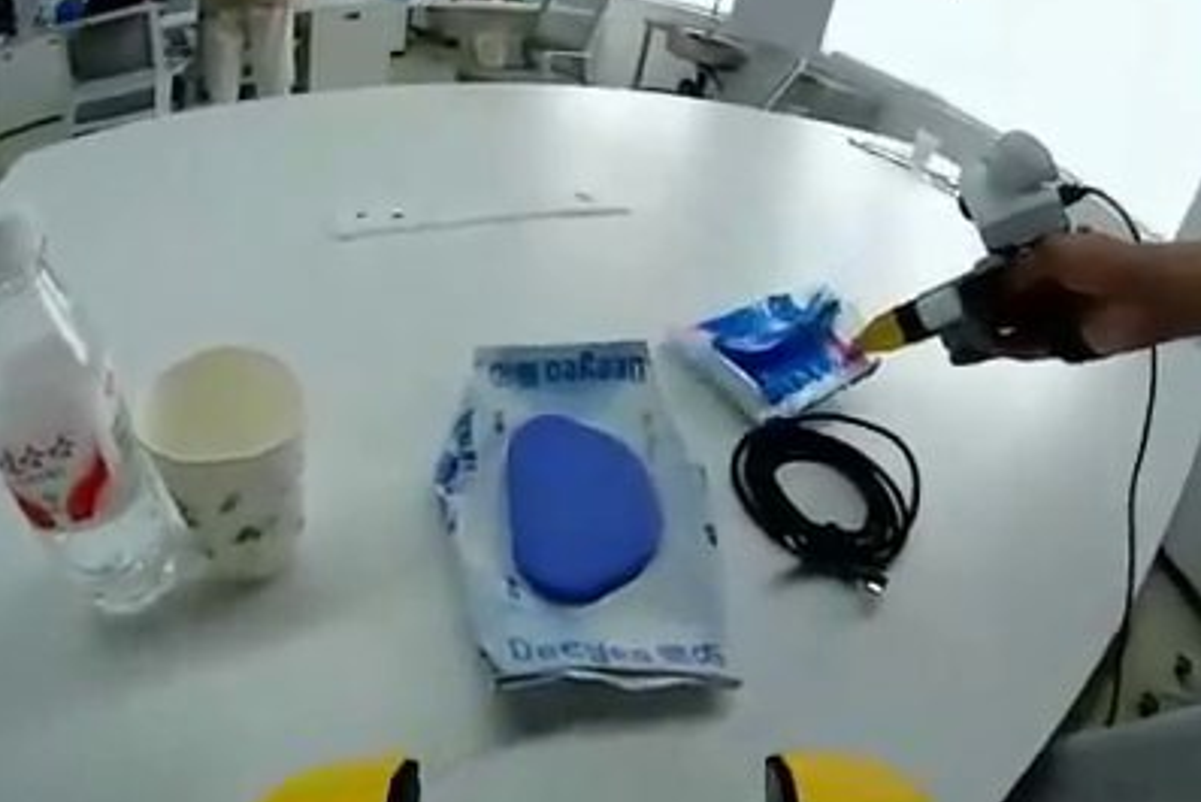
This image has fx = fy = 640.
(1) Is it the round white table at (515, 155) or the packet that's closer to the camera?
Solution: It's the packet.
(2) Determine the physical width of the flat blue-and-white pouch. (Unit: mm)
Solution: Probably around 127 mm.
